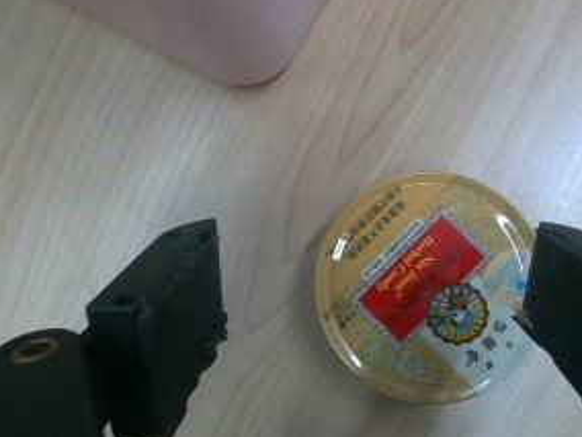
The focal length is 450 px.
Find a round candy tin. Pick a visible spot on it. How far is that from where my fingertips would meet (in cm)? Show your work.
Where the fingertips would meet: at (371, 265), depth ≈ 11.4 cm
Round candy tin: at (429, 241), depth ≈ 13.4 cm
Forward = object depth - fingertip depth = 13.4 - 11.4 = 2.0 cm
Right of the fingertips ≈ 1.9 cm
Down from the fingertips ≈ -0.6 cm
Distance = √(forward² + right² + down²) = √(2.0² + 1.9² + (-0.6)²) = 2.8 cm
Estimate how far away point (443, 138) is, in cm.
16.0
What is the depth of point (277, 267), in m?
0.16
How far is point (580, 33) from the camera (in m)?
0.16
